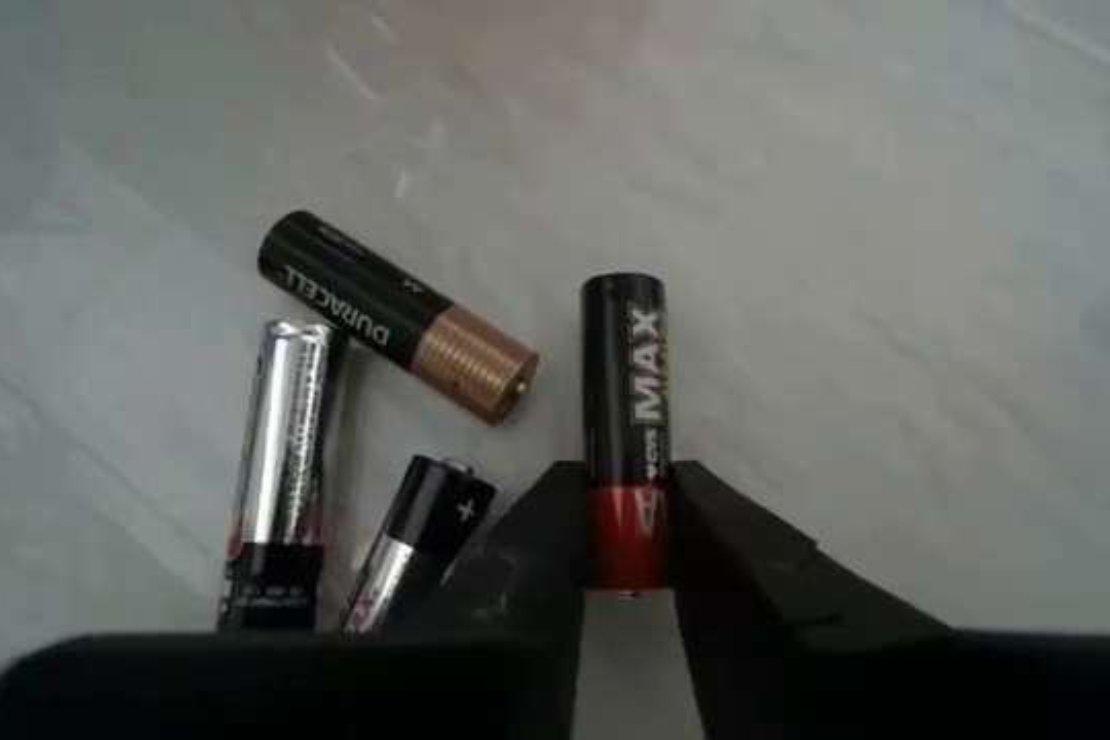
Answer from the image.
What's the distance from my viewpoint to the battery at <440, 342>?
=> Estimated at 10.2cm.
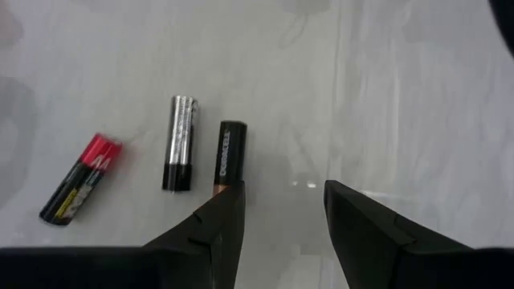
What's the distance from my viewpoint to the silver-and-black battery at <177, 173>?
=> Estimated at 12.8cm.
